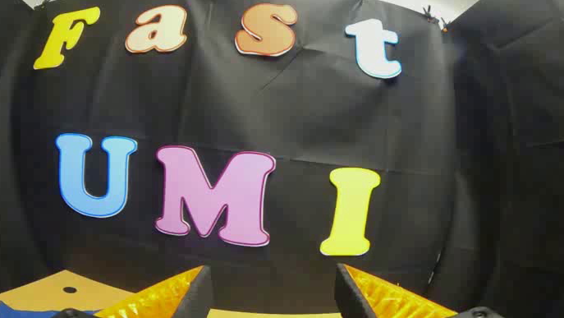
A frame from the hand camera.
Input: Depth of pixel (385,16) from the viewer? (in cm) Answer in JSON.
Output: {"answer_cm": 80.8}
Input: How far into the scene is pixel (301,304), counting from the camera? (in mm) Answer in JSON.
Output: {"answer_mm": 761}
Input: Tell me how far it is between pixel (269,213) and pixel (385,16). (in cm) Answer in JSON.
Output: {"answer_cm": 90.3}
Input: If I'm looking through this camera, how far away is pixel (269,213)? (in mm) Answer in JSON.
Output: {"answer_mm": 746}
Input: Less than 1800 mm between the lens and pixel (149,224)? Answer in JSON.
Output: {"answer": true}
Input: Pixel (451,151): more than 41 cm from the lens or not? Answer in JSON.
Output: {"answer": true}
